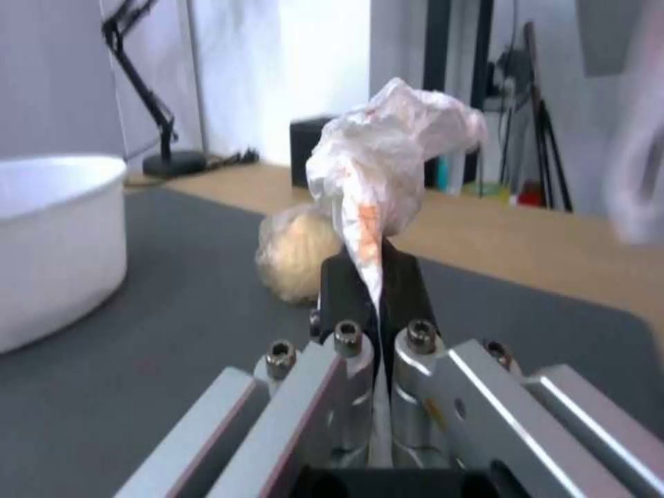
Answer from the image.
<question>Distance from camera: which is greater, the point at (236, 45) or the point at (362, 265)?</question>
<answer>The point at (236, 45)</answer>
<question>Tell me the distance from the viewpoint to the point at (56, 436). Measure in millimetres.</question>
<answer>219 millimeters</answer>
<question>The point at (67, 379) further away than the point at (76, 107)?</question>
<answer>No</answer>
